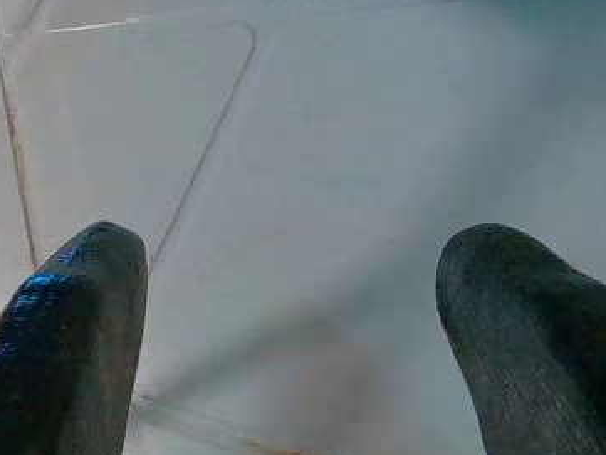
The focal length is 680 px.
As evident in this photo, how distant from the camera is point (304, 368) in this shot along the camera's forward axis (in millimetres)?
143

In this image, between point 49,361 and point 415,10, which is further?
point 415,10

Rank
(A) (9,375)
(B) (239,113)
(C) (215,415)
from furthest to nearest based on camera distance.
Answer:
(B) (239,113) → (C) (215,415) → (A) (9,375)

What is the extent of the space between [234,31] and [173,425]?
123 mm

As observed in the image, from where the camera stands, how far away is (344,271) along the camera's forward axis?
5.96 inches

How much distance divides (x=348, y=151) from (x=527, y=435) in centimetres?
10.0

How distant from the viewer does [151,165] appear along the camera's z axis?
199 millimetres

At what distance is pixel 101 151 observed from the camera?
0.698 ft

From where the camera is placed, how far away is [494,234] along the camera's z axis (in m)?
0.10

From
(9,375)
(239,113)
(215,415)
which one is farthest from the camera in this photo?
(239,113)

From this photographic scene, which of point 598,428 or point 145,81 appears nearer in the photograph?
point 598,428

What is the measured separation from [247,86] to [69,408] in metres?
0.15

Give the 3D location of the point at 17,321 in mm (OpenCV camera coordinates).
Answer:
(-29, 10, 67)

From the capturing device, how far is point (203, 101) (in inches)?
8.00

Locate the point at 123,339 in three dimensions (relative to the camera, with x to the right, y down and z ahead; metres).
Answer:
(-0.022, 0.014, 0.082)

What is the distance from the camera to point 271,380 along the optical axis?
0.14 m

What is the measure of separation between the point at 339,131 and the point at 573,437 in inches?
4.50

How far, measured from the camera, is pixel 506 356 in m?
0.08

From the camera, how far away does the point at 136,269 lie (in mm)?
94

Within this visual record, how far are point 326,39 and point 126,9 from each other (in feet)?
0.32

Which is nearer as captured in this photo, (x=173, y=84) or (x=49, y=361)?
(x=49, y=361)

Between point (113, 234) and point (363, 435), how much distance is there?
6.4cm

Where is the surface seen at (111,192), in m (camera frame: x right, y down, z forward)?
(-0.058, -0.011, 0.200)
